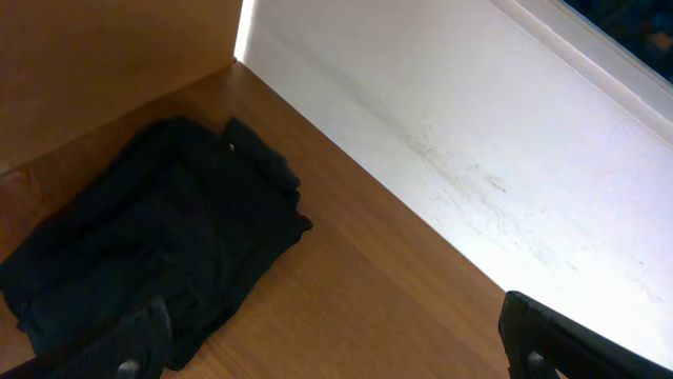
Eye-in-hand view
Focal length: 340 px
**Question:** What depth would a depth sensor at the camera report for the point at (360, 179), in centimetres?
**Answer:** 67.0 cm

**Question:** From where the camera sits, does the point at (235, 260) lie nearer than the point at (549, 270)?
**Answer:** yes

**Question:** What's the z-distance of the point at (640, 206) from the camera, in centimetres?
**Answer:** 44.0 cm

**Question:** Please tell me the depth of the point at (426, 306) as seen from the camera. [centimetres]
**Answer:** 58.3 cm

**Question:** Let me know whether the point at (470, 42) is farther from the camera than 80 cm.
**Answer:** no

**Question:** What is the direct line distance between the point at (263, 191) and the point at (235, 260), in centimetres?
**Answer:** 10.6 cm

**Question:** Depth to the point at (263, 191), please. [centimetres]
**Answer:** 49.3 cm

